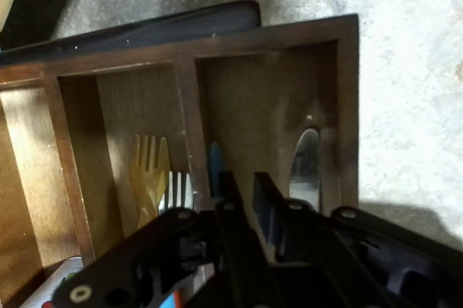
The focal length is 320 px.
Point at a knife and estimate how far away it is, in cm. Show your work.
Location: (303, 175)
Edge pixels: (291, 170), (319, 170)
Size in pixels = 319 − 291 = 28 px
Actual size ≈ 1.5 cm
Depth = focal length × actual size ÷ size in pixels = 320 × 1.5 ÷ 28 = 17.1 cm
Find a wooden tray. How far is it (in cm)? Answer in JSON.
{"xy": [41, 121], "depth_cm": 21.1}
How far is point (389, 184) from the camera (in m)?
0.828
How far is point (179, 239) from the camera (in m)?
0.111
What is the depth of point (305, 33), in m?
0.132
